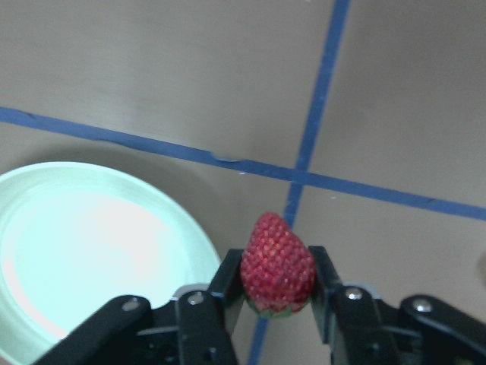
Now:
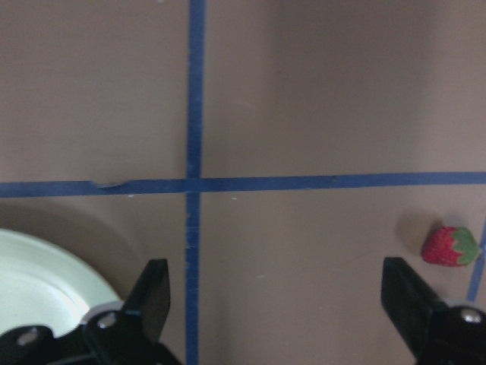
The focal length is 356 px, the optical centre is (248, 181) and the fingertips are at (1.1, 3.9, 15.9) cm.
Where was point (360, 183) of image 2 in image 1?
[455, 211]
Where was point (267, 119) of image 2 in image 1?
[382, 131]
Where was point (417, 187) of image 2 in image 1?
out of view
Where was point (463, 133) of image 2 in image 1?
out of view
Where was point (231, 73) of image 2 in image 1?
[358, 81]
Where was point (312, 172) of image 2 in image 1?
[412, 190]
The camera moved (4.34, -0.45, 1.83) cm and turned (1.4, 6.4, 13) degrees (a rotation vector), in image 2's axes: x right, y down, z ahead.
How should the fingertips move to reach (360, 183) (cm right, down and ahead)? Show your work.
Match in image 1: (455, 211)
Lens distortion: small
With the camera's turn undone = (455, 211) rotated by (-1.4, -6.4, -13) degrees = (408, 177)
Disparity in x = 408 − 360 = 48 px
Pixels from centre = 408 − 248 = 160 px
Depth = (focal length × move right − pixels from centre × move ahead) / disparity = (356 × 4.34 − 160 × 1.83) / 48 = (1545.04 − 292.8) / 48 = 1252.24 / 48 = 26.1 cm
Right of the camera = (x − centre x) × depth / focal length = (360 − 248) × 26.1 / 356 = 8.2 cm
Down from the camera = (y − centre y) × depth / focal length = (183 − 181) × 26.1 / 356 = 0.1 cm
Offset = (right, down, depth) − fingertips = (8.2, 0.1, 26.1) − (1.1, 3.9, 15.9) = (7.1, -3.8, 10.2) cm
Between the fingers? no
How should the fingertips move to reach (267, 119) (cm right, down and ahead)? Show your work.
Match in image 1: (382, 131)
Lens distortion: small
With the camera's turn undone = (382, 131) rotated by (-1.4, -6.4, -13) degrees = (325, 118)
Disparity in x = 325 − 267 = 58 px
Pixels from centre = 325 − 248 = 77 px
Depth = (focal length × move right − pixels from centre × move ahead) / disparity = (356 × 4.34 − 77 × 1.83) / 58 = (1545.04 − 140.91) / 58 = 1404.13 / 58 = 24.2 cm
Right of the camera = (x − centre x) × depth / focal length = (267 − 248) × 24.2 / 356 = 1.3 cm
Down from the camera = (y − centre y) × depth / focal length = (119 − 181) × 24.2 / 356 = -4.2 cm
Offset = (right, down, depth) − fingertips = (1.3, -4.2, 24.2) − (1.1, 3.9, 15.9) = (0.2, -8.1, 8.3) cm
Between the fingers? no
